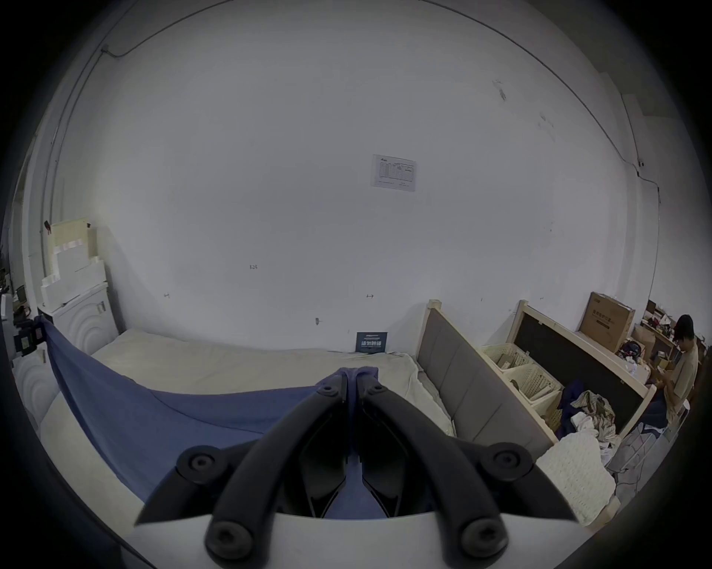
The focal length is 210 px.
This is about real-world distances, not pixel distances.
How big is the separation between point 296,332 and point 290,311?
0.128 metres

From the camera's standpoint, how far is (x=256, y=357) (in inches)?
39.48

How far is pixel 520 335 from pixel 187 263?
225.9 centimetres

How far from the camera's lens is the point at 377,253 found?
1.040 m

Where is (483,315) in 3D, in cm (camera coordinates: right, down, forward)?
(84.3, 20.0, 123.2)

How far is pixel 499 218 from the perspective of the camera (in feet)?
3.410

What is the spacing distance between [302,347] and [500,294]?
51.33 inches

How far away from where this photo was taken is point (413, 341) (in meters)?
1.222

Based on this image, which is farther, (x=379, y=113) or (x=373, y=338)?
(x=373, y=338)

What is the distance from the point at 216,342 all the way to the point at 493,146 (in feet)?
6.663

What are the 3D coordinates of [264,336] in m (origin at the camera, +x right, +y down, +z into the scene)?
(-0.522, 0.293, 1.100)

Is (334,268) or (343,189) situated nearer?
(343,189)

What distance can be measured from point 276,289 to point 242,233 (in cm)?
33.3

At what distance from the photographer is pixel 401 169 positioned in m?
0.919

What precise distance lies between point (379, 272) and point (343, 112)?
0.842 metres

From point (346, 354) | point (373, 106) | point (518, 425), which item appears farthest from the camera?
point (346, 354)

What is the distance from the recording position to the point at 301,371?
0.946 meters

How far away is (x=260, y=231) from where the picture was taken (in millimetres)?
938

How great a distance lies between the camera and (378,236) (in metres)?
1.014

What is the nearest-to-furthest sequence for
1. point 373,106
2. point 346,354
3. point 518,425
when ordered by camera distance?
point 518,425 < point 373,106 < point 346,354

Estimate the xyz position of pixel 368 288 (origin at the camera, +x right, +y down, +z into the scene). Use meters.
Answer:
(0.059, 0.018, 1.089)

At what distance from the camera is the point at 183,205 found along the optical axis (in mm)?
830

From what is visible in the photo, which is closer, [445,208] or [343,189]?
[343,189]
